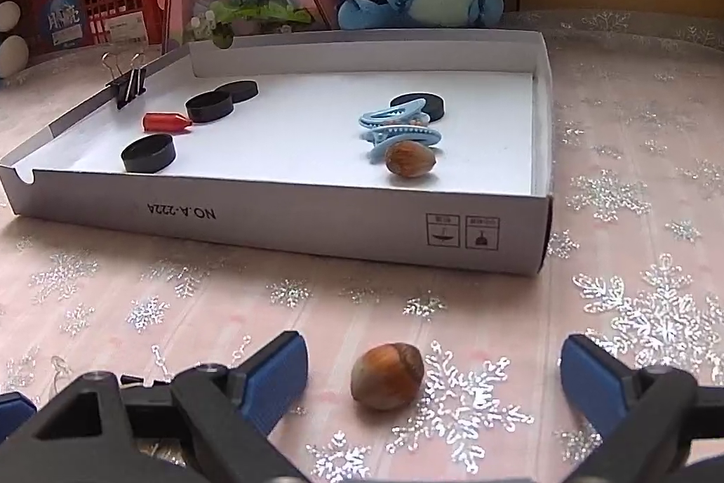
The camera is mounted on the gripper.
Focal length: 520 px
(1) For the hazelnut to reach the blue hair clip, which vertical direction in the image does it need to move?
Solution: up
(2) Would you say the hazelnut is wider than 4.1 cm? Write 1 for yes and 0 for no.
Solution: 0
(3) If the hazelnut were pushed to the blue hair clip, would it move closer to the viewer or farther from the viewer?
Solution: farther
